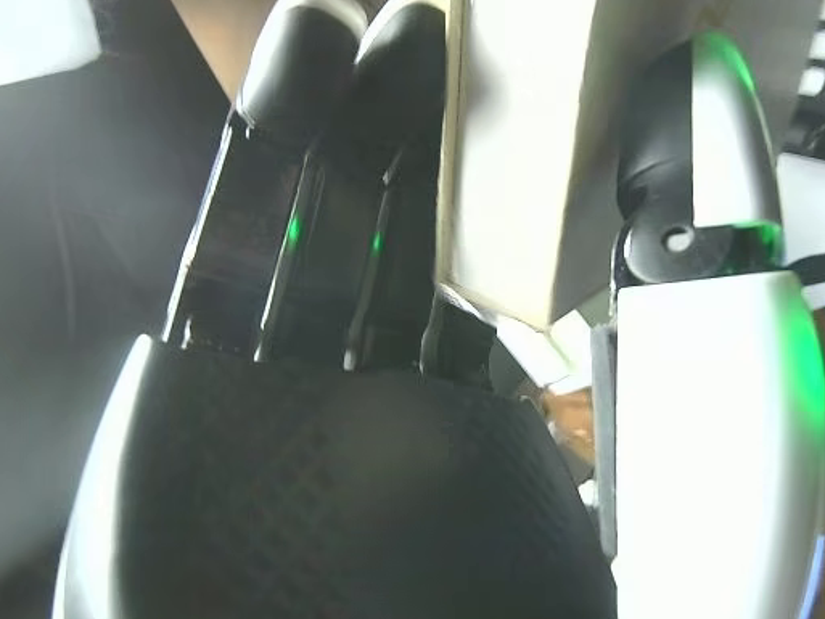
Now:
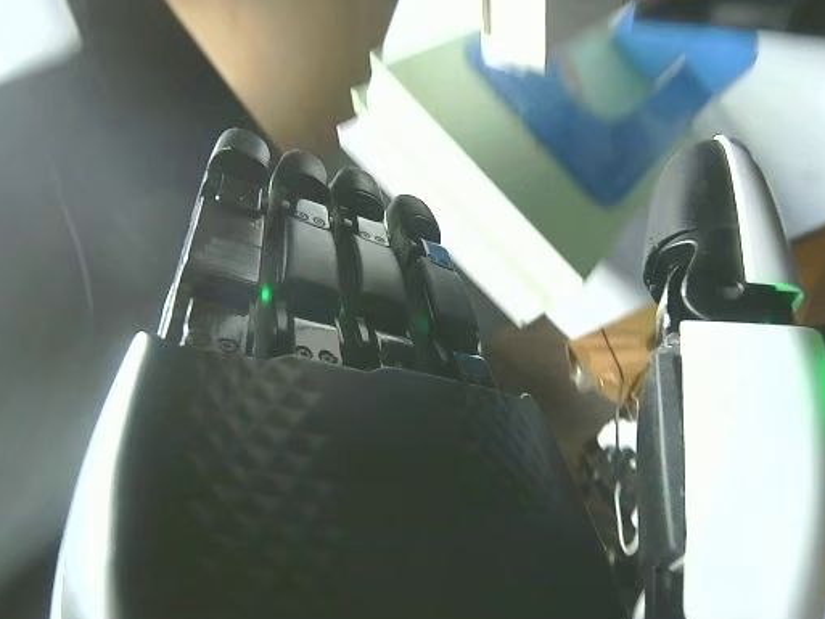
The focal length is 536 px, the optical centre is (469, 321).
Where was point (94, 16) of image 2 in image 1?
[116, 34]
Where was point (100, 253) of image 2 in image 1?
[88, 266]
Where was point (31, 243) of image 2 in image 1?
[18, 250]
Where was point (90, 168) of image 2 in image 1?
[91, 180]
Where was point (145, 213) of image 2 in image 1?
[140, 230]
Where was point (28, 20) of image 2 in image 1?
[54, 30]
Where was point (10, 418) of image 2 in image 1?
out of view
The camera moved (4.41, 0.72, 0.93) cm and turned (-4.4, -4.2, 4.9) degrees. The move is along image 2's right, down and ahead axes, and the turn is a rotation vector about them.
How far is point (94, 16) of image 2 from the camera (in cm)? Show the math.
Same point in image 1: (116, 34)
Lens distortion: too large to triangulate
Depth by eye ≈ 65.1 cm
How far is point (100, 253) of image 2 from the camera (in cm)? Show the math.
Same point in image 1: (88, 266)
Lens distortion: too large to triangulate
Depth by eye ≈ 71.8 cm
